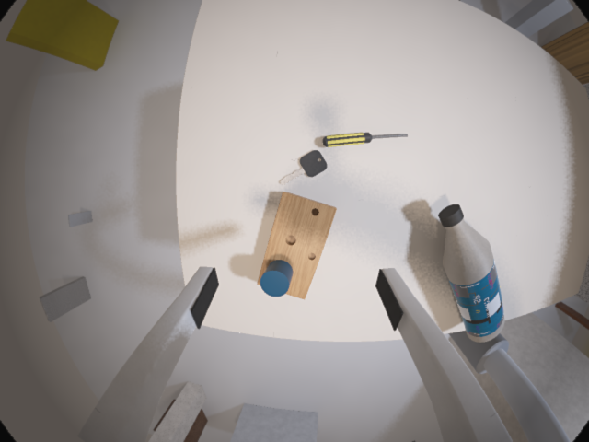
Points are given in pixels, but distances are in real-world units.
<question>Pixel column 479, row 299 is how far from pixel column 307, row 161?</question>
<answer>About 277 mm</answer>
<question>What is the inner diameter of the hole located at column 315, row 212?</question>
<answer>About 9 mm</answer>
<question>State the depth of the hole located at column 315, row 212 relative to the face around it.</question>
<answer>About 10 mm</answer>
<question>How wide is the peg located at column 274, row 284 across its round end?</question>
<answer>About 32 mm</answer>
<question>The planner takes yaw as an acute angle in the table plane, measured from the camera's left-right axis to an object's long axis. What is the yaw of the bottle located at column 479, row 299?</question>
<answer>About 55 deg</answer>
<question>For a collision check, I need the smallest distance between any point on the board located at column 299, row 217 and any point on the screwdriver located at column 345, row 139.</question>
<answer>About 64 mm</answer>
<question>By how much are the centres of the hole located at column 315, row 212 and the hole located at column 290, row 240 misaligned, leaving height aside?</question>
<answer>About 43 mm</answer>
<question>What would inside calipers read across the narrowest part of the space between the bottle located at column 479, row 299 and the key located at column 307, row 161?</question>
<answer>About 145 mm</answer>
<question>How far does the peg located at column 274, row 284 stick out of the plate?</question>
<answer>About 35 mm</answer>
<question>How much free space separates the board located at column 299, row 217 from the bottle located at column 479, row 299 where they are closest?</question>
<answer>About 122 mm</answer>
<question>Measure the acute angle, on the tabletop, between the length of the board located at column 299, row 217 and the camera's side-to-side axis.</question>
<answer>About 73 deg</answer>
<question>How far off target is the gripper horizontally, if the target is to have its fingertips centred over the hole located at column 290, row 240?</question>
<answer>About 21 mm</answer>
